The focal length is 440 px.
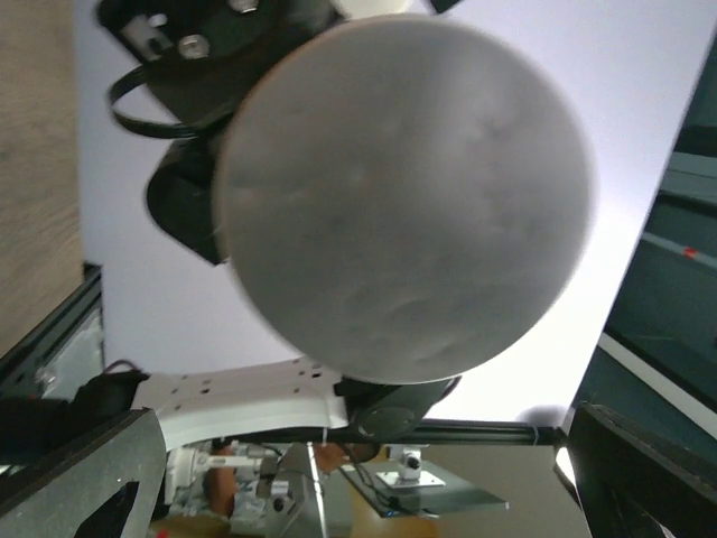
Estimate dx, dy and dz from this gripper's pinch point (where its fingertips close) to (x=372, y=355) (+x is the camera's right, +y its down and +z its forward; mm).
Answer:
(2, -15, 11)

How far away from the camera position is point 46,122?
485 millimetres

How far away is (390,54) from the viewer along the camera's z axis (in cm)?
8.1

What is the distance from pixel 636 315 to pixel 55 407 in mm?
2591

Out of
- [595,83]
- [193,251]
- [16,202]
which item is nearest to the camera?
[193,251]

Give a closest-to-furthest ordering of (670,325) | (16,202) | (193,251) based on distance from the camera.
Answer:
(193,251) < (16,202) < (670,325)

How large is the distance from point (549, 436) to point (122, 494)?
997 mm

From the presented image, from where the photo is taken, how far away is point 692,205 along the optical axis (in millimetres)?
2155

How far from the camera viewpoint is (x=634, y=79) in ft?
2.26

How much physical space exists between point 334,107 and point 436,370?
2.55 inches

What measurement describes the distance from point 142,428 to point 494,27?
2.297 feet

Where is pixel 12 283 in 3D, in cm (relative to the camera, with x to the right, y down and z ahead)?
(-35.8, 1.0, 44.3)

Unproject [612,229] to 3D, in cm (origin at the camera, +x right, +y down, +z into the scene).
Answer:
(44.2, -7.7, 77.3)

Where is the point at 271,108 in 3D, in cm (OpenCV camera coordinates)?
(-1.8, -3.2, 8.4)

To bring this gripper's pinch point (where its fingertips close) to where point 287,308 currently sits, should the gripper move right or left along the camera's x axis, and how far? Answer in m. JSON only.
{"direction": "left", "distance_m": 0.018}

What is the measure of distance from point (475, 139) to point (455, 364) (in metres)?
0.05

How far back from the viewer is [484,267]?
97 mm

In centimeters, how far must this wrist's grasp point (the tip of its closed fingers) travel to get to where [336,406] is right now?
31.4

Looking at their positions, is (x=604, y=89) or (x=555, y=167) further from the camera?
(x=604, y=89)

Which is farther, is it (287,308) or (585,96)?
(585,96)

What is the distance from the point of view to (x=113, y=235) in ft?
2.15

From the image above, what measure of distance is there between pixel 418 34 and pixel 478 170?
2.8 cm

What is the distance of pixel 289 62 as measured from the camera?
0.266 ft

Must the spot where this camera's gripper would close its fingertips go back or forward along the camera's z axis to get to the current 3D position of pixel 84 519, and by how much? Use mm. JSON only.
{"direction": "back", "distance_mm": 21}

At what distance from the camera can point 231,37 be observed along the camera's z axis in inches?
5.39

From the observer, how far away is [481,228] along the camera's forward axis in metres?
0.09

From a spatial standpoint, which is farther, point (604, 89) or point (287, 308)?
point (604, 89)
